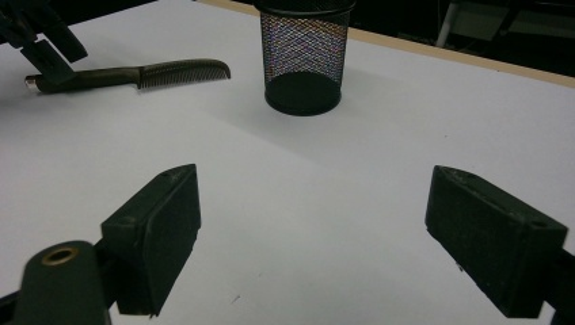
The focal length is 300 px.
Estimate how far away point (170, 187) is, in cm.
7.6
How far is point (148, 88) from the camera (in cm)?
33.8
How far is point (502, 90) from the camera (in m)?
0.328
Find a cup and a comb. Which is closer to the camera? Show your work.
Cup: pixel (304, 23), depth ≈ 23.3 cm
Comb: pixel (200, 71), depth ≈ 35.2 cm
Comparison: 23.3 < 35.2
Closer: cup
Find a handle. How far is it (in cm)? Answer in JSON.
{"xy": [90, 79], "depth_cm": 33.0}
